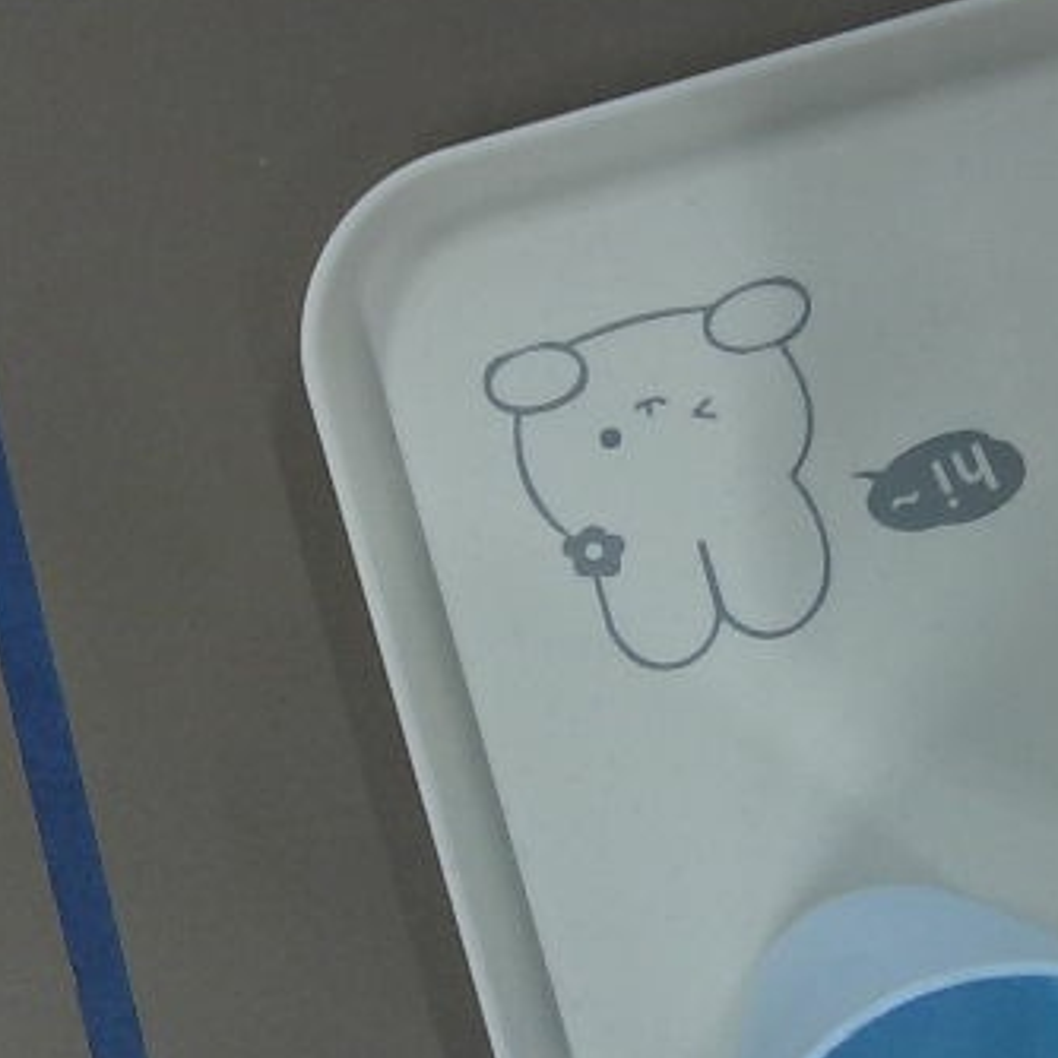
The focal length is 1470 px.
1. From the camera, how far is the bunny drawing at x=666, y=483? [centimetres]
About 26.5 cm.
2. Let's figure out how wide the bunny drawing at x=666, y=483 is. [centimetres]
About 4.9 cm.
